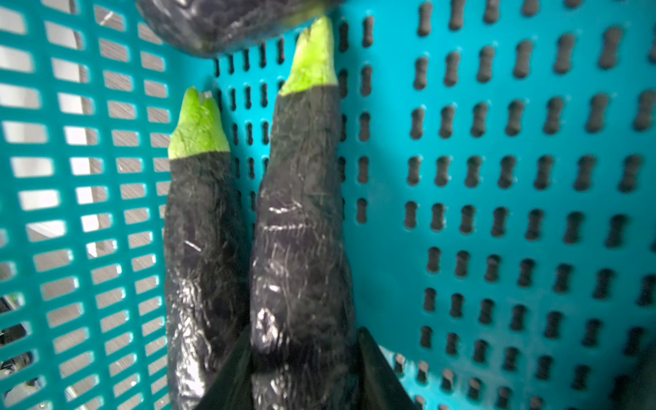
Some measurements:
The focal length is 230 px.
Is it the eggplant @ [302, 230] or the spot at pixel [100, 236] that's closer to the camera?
The eggplant @ [302, 230]
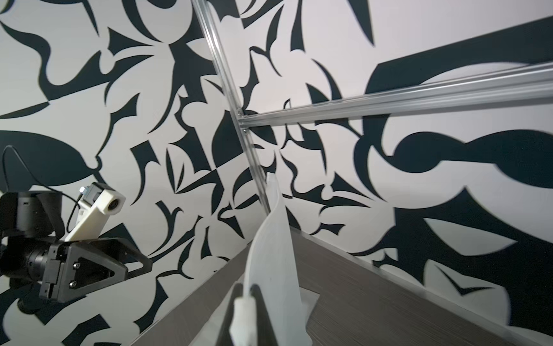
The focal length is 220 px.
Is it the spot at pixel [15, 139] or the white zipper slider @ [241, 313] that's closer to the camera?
The white zipper slider @ [241, 313]
